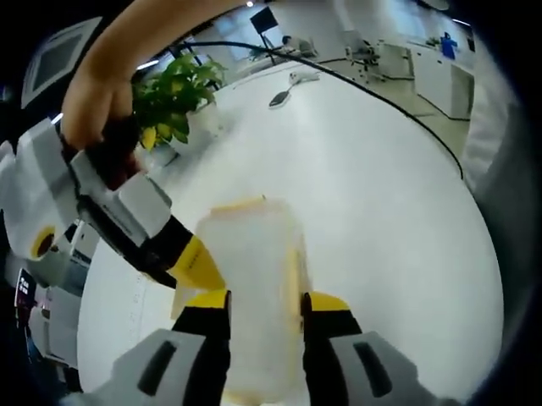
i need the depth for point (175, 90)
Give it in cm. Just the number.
32.8

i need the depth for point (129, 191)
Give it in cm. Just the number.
6.7

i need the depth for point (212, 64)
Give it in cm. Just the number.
39.3

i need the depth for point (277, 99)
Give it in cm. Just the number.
51.4

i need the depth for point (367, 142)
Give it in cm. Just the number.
26.4

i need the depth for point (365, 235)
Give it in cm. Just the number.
18.3

